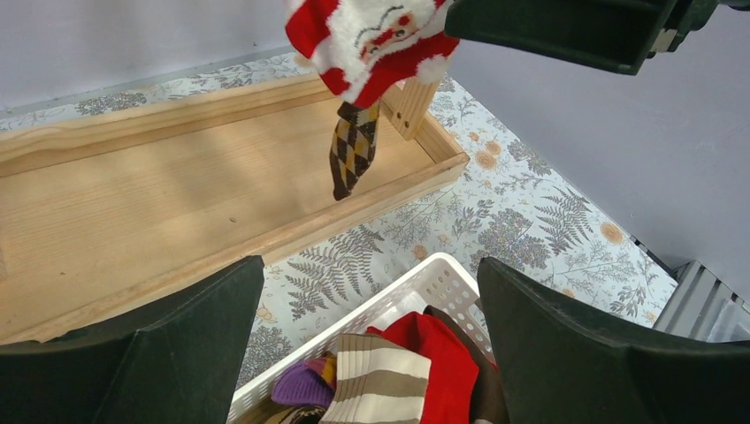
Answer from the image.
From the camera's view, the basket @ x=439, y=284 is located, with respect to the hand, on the right.
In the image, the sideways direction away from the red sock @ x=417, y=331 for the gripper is left.
